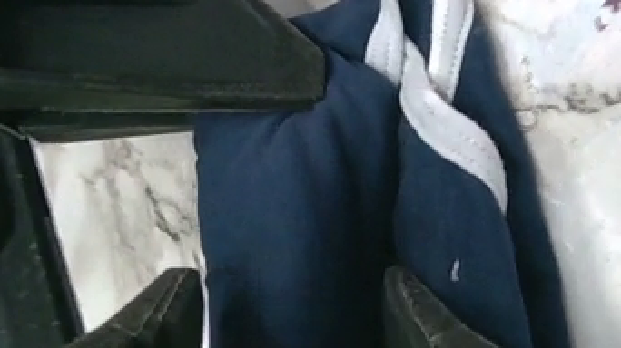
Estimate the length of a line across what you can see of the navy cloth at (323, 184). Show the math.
Physical size ~ 7.3 cm
Edges: (198, 205), (530, 152)
Apparent size = sqrt((530 - 198)**2 + (205 - 152)**2) = 336 px
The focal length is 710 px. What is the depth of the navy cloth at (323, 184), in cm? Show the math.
Distance from the camera = focal length * physical size / apparent size = 710 * 7.3 / 336 = 15.4 cm
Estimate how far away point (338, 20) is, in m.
0.172
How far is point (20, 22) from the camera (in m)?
0.151
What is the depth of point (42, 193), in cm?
33.0
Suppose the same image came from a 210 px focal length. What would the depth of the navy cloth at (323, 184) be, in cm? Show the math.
Distance from the camera = focal length * physical size / apparent size = 210 * 7.3 / 336 = 4.6 cm
